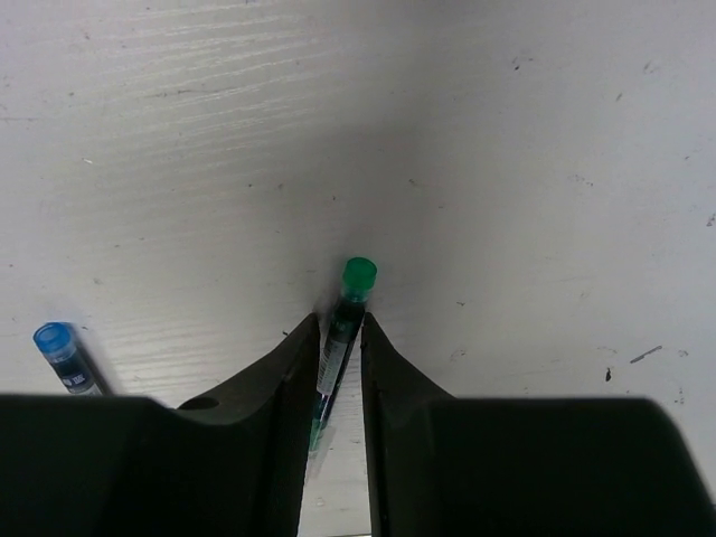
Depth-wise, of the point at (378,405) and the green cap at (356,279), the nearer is the point at (378,405).
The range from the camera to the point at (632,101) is 10.3 centimeters.
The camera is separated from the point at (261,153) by 10.9 centimeters.
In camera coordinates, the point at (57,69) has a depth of 9.5 centimeters.
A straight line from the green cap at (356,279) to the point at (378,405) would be 5.8 centimeters long.
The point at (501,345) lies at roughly 16.1 centimeters from the camera.
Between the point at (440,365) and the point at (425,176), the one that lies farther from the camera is the point at (440,365).
